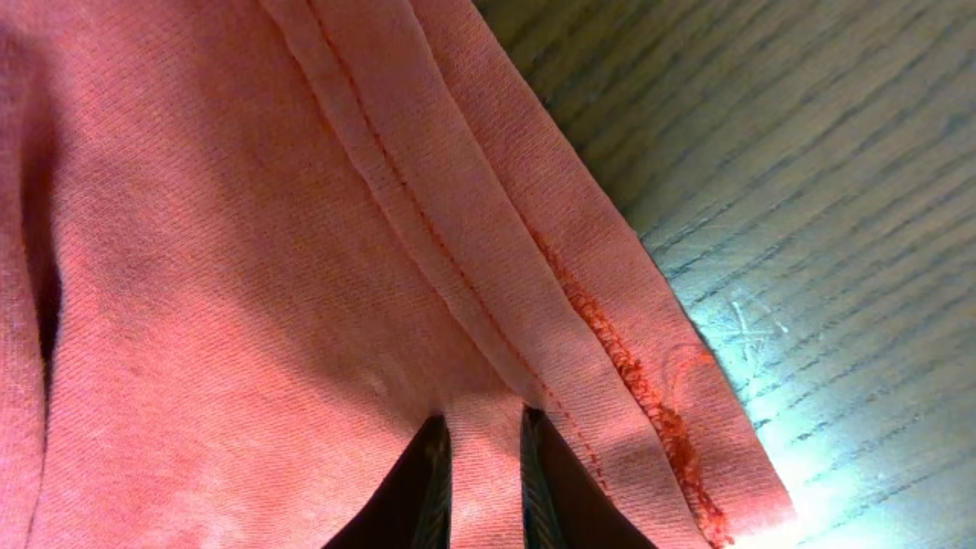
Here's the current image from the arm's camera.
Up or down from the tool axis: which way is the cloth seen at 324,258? up
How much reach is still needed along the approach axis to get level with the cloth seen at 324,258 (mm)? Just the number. 5
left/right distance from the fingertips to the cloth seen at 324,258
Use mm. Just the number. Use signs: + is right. -27
